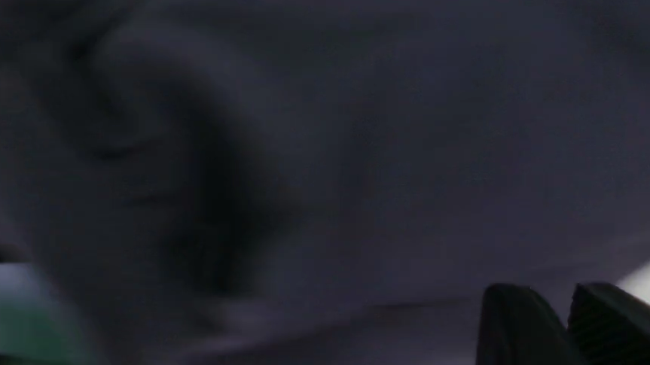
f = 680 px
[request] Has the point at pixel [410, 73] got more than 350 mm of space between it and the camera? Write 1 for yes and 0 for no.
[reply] 0
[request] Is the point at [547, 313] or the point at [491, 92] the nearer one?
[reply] It's the point at [547, 313].
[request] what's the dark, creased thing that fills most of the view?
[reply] some kind of dark fabric, it looks like
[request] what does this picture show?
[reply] a dim, blurry close-up of dark, creased cloth-like material, with black gripper fingertips in the bottom right and a bit of green in the bottom left.
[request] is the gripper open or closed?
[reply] it looks closed or almost closed, since the two fingertips are right next to each other.
